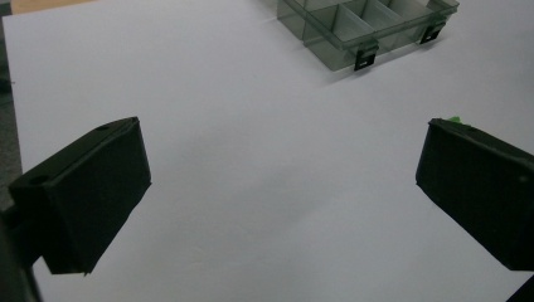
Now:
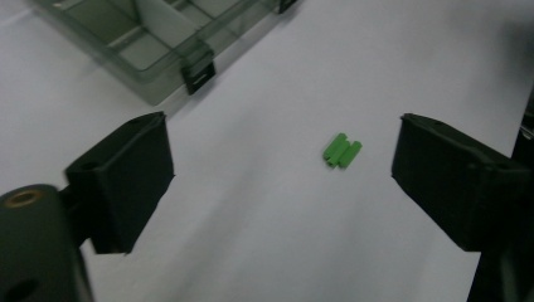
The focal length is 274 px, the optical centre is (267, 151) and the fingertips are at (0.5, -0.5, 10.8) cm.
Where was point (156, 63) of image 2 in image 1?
[350, 41]
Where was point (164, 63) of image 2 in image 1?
[353, 43]
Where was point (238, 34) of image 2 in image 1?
[389, 49]
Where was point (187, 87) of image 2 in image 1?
[355, 65]
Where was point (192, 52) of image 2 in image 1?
[367, 43]
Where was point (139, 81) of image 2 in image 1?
[338, 48]
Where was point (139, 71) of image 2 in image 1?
[341, 41]
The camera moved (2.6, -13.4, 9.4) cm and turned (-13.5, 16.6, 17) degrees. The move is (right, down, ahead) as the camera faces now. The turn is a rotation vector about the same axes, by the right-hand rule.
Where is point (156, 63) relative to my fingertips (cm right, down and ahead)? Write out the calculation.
In image 1: (350, 41)
Lens distortion: small
Corrected for the turn = (350, 41) rotated by (13.5, -16.6, -17) degrees = (225, -49)
Parallax in y = -49 - 63 = -112 px
Pixels from centre = -49 - 151 = -200 px
Depth = (focal length · move down - pixels from centre · move ahead) / parallax = (274 · (-13.4) - (-200) · 9.4) / (-112) = (-3671.6 - (-1880)) / (-112) = -1791.6 / (-112) = 16.0 cm
Right of the camera = (x - centre x) · depth / focal length = (156 - 267) · 16.0 / 274 = -6.5 cm
Down from the camera = (y - centre y) · depth / focal length = (63 - 151) · 16.0 / 274 = -5.1 cm
Offset = (right, down, depth) - fingertips = (-6.5, -5.1, 16.0) - (0.5, -0.5, 10.8) = (-7.0, -4.6, 5.2) cm
If I closed now, would that point be between the fingertips? no
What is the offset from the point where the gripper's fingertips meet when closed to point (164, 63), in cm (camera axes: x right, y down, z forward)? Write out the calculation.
In image 1: (353, 43)
Lens distortion: small
Corrected for the turn = (353, 43) rotated by (13.5, -16.6, -17) degrees = (229, -47)
Parallax in y = -47 - 63 = -110 px
Pixels from centre = -47 - 151 = -198 px
Depth = (focal length · move down - pixels from centre · move ahead) / parallax = (274 · (-13.4) - (-198) · 9.4) / (-110) = (-3671.6 - (-1861.2)) / (-110) = -1810.4 / (-110) = 16.5 cm
Right of the camera = (x - centre x) · depth / focal length = (164 - 267) · 16.5 / 274 = -6.2 cm
Down from the camera = (y - centre y) · depth / focal length = (63 - 151) · 16.5 / 274 = -5.3 cm
Offset = (right, down, depth) - fingertips = (-6.2, -5.3, 16.5) - (0.5, -0.5, 10.8) = (-6.7, -4.8, 5.7) cm
If I closed now, would that point be between the fingertips? no
